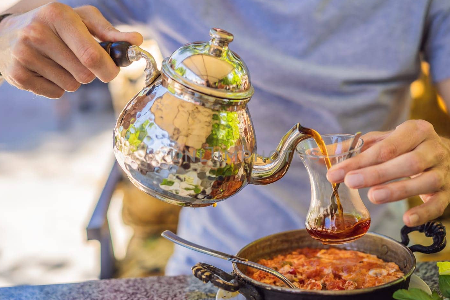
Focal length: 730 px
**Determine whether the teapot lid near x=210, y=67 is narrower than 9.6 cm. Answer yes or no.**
Yes

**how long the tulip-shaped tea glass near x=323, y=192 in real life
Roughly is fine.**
9 cm

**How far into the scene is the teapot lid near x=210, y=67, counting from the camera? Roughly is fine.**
56 cm

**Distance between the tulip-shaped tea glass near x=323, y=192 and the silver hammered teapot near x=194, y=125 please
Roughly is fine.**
14 cm

